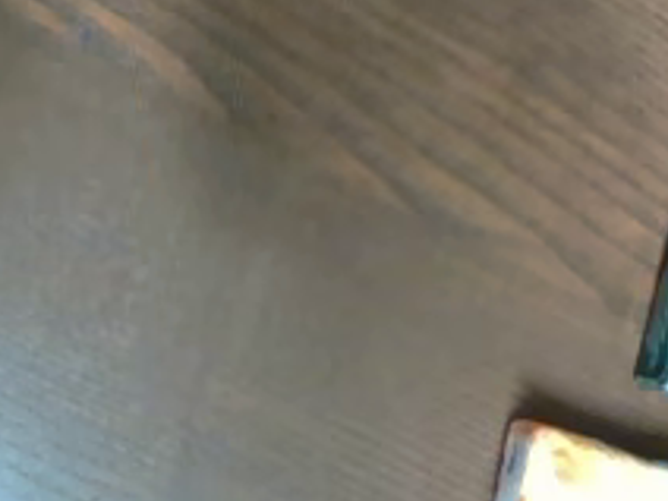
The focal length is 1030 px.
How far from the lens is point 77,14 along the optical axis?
0.359 m

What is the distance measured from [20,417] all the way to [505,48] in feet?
0.733

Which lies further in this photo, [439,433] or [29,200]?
[439,433]

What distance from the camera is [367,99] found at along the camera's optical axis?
381mm

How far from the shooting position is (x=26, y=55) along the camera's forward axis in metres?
0.354

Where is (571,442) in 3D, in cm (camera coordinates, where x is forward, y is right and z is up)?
(36.2, 8.3, -6.6)

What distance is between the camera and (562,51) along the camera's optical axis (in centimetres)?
40.1

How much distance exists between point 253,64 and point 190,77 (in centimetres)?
2.4

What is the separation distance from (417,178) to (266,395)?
0.319 ft

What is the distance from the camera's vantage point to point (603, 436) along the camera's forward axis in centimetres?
39.3

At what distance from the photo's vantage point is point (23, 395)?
13.66 inches

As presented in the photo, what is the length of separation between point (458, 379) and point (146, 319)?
116 mm

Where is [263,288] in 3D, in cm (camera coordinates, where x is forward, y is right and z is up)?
(36.7, -2.5, -1.3)

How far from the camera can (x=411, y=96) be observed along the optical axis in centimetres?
38.5

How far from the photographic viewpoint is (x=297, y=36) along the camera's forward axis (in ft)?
1.236

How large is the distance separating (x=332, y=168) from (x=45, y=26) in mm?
114

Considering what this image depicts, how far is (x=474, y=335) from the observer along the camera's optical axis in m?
0.384

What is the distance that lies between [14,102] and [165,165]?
0.056 metres

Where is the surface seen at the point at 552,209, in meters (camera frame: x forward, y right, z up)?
(0.395, 0.084, 0.016)
